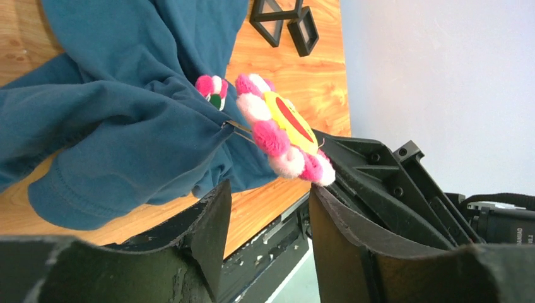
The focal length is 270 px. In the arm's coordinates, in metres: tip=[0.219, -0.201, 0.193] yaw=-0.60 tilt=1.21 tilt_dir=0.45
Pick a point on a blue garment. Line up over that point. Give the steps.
Blue garment: at (110, 103)
Going straight down, the gripper lands at: (114, 176)
Gap right in the image ~ -0.039 m
Gap up in the image ~ 0.052 m
Image right, in the arm's axes = (cos(yaw), sin(yaw)) = (cos(-0.60), sin(-0.60)) = (0.825, -0.565)
Image up, in the arm's axes = (-sin(yaw), cos(yaw)) = (0.565, 0.825)
Move = gap right * image right + gap up * image up = -0.039 * (0.825, -0.565) + 0.052 * (0.565, 0.825) = (-0.003, 0.065) m
Goal = tip + move = (0.219, -0.201) + (-0.003, 0.065) = (0.216, -0.136) m
Length of the move = sqrt((-0.003)**2 + 0.065**2) = 0.065 m
Lined up before moving (within 0.02 m)? 0.065 >= 0.02, so no
